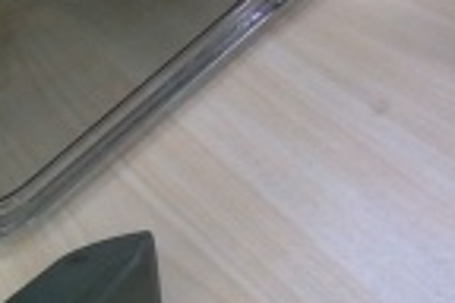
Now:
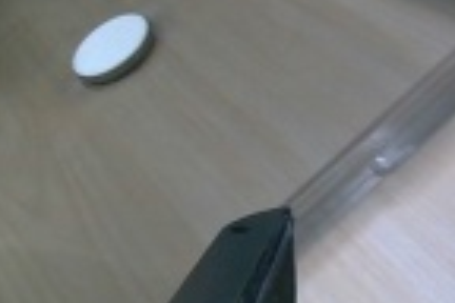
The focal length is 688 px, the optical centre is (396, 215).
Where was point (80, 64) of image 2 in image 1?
out of view
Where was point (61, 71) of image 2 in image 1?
out of view
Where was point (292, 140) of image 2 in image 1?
[206, 5]
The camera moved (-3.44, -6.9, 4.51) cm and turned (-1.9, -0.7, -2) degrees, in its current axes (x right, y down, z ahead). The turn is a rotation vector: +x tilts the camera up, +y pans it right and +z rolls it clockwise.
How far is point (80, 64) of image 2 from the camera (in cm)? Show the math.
Match in image 1: out of view, so can't triangulate
Depth ≈ 27.8 cm
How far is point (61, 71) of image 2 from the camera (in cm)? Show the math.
Match in image 1: out of view, so can't triangulate
Depth ≈ 29.1 cm
